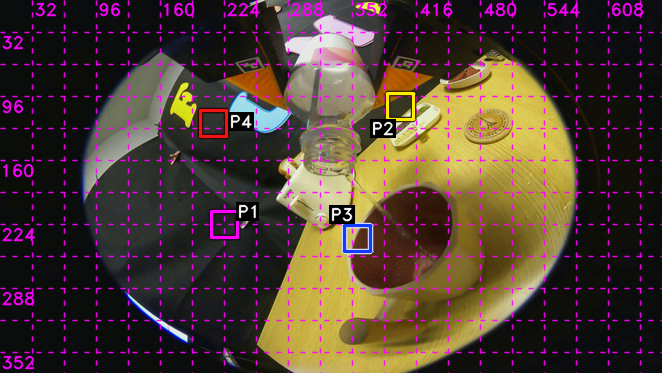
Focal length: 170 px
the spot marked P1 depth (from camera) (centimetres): 83.9
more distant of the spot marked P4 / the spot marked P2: spot marked P4
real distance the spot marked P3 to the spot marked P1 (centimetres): 99.2
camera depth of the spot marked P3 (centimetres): 11.2
